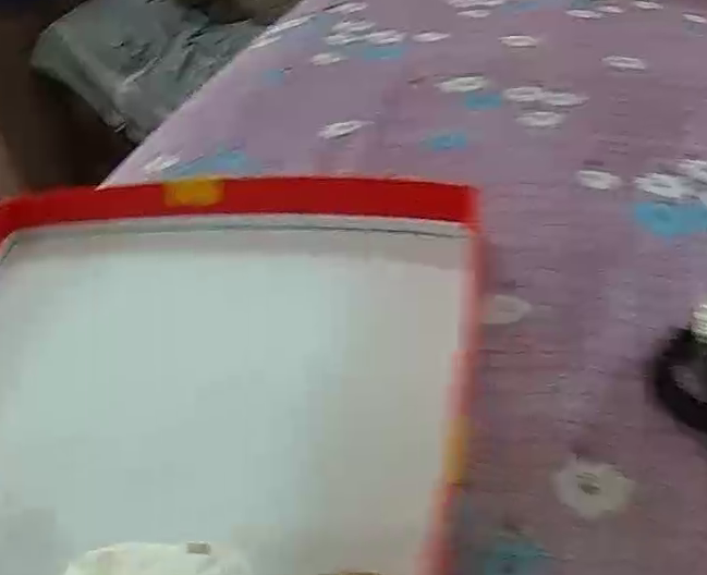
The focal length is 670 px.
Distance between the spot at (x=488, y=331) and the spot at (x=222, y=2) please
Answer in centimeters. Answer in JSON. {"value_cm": 159.7}
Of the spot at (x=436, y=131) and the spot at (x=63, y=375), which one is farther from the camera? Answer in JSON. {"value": "spot at (x=436, y=131)"}
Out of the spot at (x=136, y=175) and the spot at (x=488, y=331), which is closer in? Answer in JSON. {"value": "spot at (x=488, y=331)"}
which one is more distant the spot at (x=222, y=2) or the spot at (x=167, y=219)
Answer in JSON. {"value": "spot at (x=222, y=2)"}
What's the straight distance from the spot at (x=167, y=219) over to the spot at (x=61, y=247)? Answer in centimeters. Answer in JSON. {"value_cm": 6.3}
